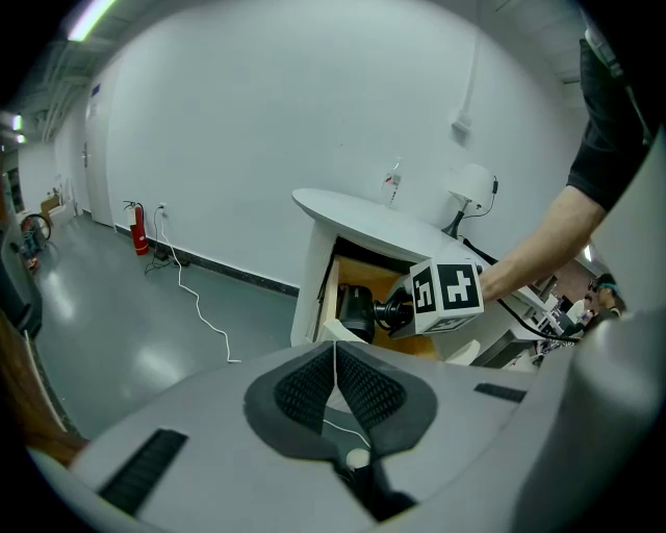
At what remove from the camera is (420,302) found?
0.187m

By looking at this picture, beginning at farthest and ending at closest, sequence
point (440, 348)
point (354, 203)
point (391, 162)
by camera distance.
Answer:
point (391, 162) → point (354, 203) → point (440, 348)

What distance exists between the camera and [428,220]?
2.516 feet

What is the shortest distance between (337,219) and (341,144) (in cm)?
60.4

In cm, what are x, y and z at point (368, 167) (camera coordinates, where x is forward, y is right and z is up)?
(67.2, 17.3, 47.3)

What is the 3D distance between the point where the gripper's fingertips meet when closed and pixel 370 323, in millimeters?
168

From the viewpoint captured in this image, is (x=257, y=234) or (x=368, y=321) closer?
(x=368, y=321)

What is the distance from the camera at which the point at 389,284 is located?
0.467m

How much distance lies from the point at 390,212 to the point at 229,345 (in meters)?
1.017

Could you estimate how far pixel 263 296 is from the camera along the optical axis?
1.030m

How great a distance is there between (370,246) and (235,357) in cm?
82.5

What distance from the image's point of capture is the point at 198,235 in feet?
3.041

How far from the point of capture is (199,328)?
68.0 centimetres

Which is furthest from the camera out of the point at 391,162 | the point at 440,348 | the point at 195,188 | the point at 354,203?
the point at 195,188

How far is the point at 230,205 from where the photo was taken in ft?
2.652

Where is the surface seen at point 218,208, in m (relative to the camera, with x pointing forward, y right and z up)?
(0.821, -0.716, 0.355)

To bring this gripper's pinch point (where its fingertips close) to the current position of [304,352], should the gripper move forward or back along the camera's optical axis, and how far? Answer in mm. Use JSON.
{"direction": "back", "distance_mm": 19}

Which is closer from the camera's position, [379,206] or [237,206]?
[379,206]

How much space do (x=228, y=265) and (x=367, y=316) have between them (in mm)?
1118

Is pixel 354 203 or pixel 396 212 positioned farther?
pixel 396 212

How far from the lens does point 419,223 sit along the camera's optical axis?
66.6 cm

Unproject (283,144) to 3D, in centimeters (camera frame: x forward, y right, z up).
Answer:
(63.9, -24.1, 59.6)

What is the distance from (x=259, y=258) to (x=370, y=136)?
3.085ft

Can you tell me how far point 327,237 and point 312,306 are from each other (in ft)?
0.800

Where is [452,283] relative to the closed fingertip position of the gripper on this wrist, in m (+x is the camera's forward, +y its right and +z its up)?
(0.044, 0.129, 0.032)

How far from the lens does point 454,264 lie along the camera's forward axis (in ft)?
0.529

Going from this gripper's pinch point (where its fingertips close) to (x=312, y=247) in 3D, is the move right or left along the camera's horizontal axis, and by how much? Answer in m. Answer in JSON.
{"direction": "left", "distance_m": 0.070}
